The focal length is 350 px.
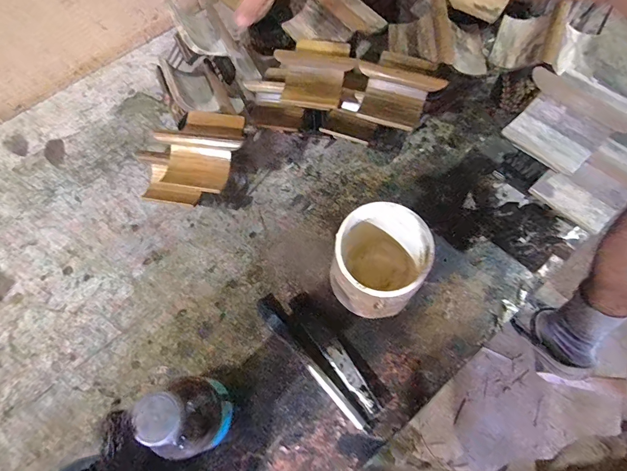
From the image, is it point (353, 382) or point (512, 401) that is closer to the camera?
point (353, 382)

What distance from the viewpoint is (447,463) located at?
79.5 centimetres

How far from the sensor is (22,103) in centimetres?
58.4

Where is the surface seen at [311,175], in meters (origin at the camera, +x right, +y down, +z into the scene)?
(-0.003, -0.089, 0.514)

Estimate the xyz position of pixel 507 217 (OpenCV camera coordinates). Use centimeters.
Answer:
(26.0, -2.4, 46.4)

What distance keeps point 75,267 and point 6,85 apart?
33.4 cm

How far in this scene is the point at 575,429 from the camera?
0.801 metres

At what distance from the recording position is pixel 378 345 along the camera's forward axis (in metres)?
0.409

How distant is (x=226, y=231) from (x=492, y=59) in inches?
16.86

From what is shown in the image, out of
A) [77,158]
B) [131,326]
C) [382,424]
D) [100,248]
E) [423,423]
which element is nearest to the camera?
[382,424]

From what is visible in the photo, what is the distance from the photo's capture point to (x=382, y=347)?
1.336ft

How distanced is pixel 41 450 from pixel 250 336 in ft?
0.842

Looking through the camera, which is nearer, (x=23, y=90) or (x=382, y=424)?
(x=382, y=424)

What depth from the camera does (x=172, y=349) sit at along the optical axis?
0.423 meters

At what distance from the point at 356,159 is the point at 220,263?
0.249 m

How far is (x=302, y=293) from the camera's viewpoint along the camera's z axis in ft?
1.445

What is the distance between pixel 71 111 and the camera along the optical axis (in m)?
0.587

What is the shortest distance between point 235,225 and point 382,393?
0.935ft

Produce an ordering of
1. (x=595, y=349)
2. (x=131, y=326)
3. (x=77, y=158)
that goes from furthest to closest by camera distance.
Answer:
(x=595, y=349) → (x=77, y=158) → (x=131, y=326)

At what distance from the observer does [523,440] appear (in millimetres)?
808

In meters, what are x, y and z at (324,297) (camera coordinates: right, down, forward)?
(0.013, 0.077, 0.435)

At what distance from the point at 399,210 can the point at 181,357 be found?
1.007ft
